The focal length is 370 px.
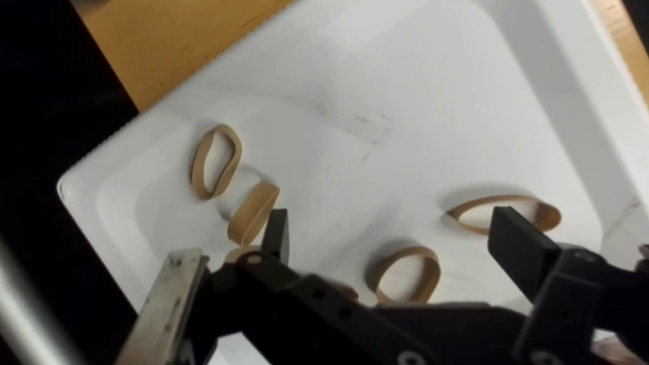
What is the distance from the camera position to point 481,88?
21.5 centimetres

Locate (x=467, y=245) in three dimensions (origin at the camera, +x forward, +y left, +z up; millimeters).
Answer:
(237, -91, -40)

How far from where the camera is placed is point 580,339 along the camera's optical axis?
0.239 feet

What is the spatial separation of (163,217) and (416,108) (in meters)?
0.20

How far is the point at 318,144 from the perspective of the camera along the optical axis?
241mm

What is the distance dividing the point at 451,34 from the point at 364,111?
6.4cm

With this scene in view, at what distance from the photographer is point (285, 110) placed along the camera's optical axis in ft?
0.79

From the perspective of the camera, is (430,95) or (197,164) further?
(197,164)

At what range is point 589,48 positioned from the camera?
0.20 metres

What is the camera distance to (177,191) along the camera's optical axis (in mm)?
270

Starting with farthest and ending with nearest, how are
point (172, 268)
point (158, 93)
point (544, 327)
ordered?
point (158, 93) > point (172, 268) > point (544, 327)

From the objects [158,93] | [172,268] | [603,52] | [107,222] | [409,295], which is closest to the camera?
[172,268]

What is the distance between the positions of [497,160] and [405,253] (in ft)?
0.26

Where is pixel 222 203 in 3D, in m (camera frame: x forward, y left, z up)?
(0.265, 0.072, -0.015)

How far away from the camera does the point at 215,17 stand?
390 mm

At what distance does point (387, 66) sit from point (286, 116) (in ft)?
0.23

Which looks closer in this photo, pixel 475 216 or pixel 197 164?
pixel 475 216

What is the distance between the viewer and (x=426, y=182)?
9.17 inches

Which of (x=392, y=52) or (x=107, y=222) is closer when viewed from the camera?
(x=392, y=52)

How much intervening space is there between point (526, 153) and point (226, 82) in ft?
0.62

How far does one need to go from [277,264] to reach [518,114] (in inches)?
6.89

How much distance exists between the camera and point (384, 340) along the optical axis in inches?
2.90

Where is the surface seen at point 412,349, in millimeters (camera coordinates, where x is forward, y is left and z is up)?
(70, -17, -32)
